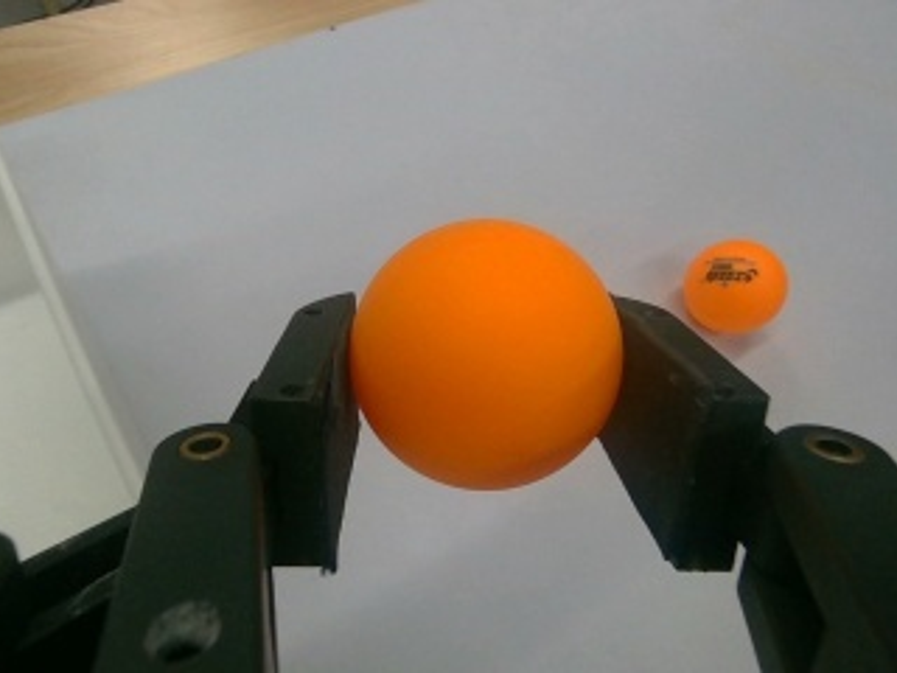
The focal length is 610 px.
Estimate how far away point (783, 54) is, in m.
0.39
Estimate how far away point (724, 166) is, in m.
0.33
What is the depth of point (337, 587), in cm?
20.2
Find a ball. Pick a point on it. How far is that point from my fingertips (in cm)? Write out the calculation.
Where the fingertips would meet: pixel (469, 347), depth ≈ 11.2 cm
Ball: pixel (735, 281), depth ≈ 24.4 cm
Ahead = object depth - fingertip depth = 24.4 - 11.2 = 13.2 cm
Right of the fingertips ≈ 11.9 cm
Down from the fingertips ≈ -2.4 cm
Total distance = √(ahead² + right² + down²) = √(13.2² + 11.9² + (-2.4)²) = 17.9 cm
